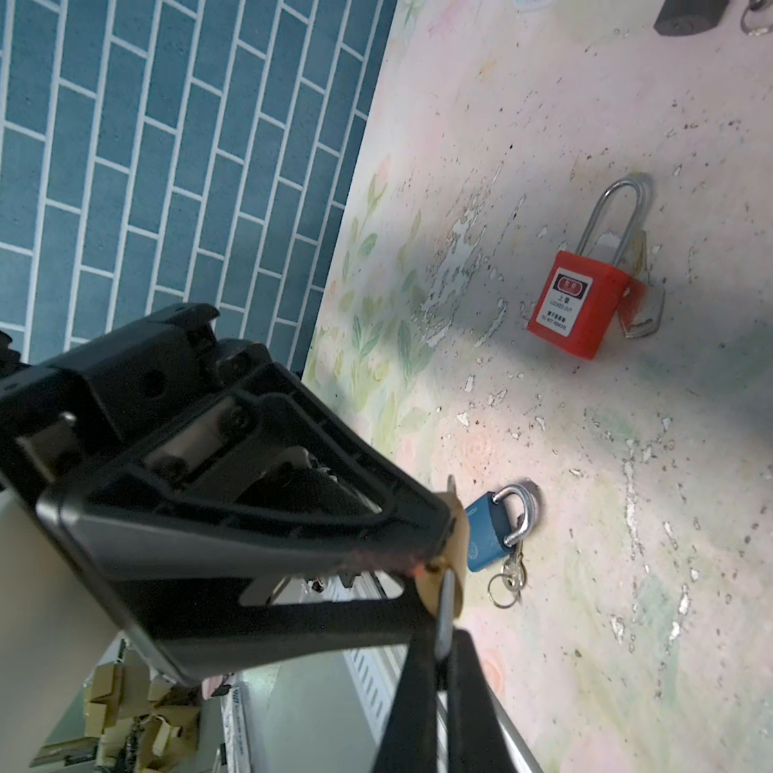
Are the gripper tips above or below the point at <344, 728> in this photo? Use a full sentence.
The gripper tips appear above the point at <344, 728> in the photo.

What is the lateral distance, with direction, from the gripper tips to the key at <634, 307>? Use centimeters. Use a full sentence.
The left/right gap between the gripper fingers and the key at <634, 307> measures 10.3 centimeters right.

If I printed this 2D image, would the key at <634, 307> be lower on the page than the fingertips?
No.

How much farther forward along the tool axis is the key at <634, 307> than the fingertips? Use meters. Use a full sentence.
Along the gripper's pointing direction, the key at <634, 307> lies ahead of the fingertips by 0.156 meters.

